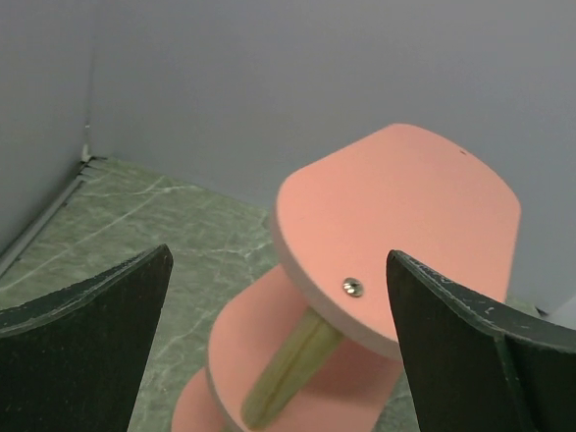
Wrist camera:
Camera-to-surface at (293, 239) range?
23.8 cm

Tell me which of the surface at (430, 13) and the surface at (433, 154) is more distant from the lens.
the surface at (430, 13)

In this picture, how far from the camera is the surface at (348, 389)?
36.9 cm

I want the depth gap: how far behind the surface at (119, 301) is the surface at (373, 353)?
30.3 cm

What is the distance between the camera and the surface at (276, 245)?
24.6 cm

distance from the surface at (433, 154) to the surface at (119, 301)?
41.9 cm

